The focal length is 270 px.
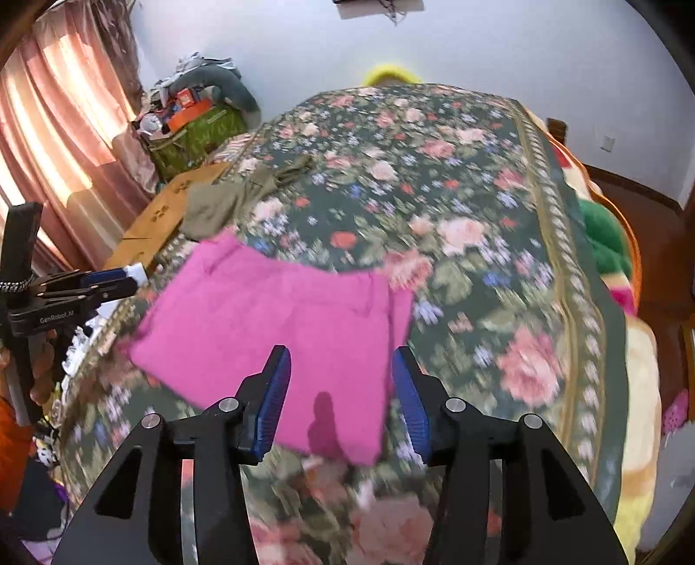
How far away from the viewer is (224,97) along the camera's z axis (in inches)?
48.64

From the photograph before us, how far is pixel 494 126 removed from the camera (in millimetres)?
371

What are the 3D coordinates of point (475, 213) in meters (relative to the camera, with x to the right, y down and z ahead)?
(0.148, -0.080, 0.281)

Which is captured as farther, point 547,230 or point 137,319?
point 137,319

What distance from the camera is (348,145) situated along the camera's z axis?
54.6cm

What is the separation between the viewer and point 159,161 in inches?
54.18

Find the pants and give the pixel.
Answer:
(282, 339)

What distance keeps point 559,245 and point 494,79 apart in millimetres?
1271

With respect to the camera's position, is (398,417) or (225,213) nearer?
(398,417)

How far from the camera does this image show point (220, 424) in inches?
2.56

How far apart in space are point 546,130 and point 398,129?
0.324 meters

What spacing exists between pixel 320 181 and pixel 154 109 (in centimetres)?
188.7

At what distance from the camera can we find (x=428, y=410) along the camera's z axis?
0.246 ft

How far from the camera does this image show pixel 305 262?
0.287 m

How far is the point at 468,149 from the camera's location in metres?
0.372

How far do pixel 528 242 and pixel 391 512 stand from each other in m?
0.253

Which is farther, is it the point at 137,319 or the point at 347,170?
the point at 347,170

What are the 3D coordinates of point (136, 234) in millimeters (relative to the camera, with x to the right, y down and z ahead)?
(-669, -157, 658)
